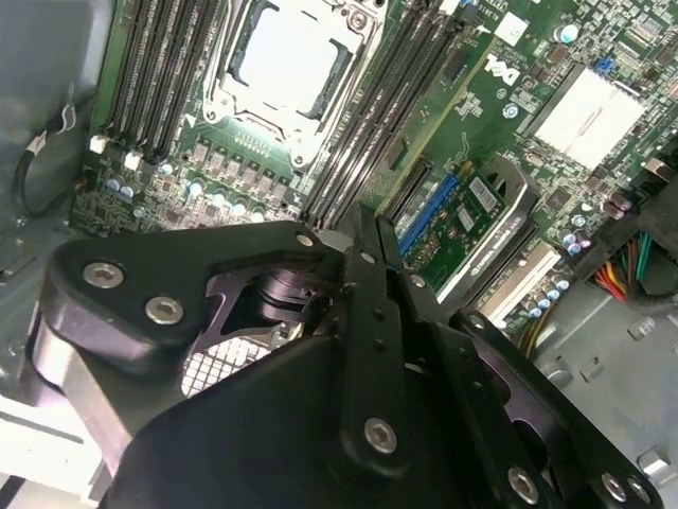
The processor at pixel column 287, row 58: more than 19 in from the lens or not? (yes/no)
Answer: no
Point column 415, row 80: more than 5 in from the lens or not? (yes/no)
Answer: yes
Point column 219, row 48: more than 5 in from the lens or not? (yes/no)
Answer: yes
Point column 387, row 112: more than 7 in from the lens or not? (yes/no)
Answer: yes
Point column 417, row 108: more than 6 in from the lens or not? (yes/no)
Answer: yes
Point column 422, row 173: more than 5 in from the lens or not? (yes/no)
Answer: yes
